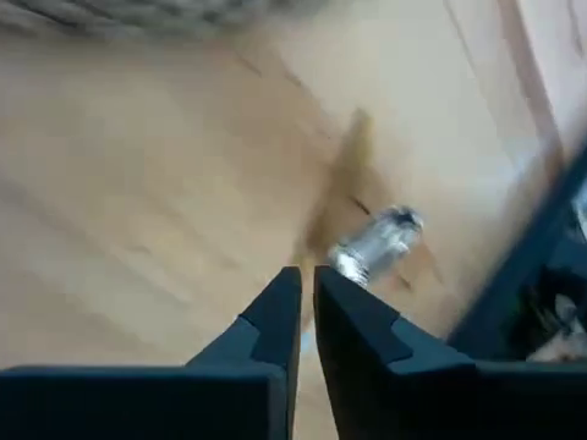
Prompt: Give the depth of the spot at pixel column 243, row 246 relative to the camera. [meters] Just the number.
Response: 0.167

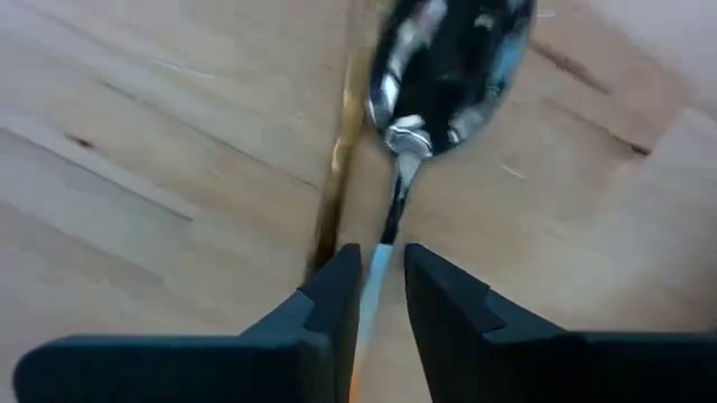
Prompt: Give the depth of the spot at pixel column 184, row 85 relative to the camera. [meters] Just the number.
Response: 0.093

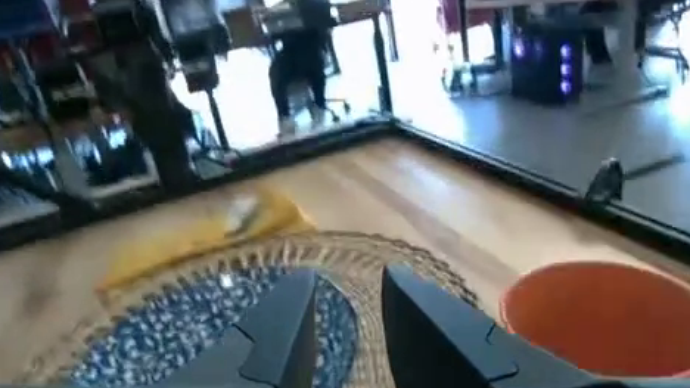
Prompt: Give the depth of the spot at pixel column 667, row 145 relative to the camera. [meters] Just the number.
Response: 2.625

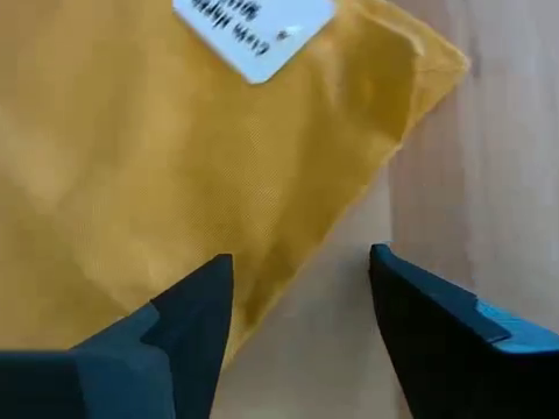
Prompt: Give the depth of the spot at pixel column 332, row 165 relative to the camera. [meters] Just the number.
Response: 0.114

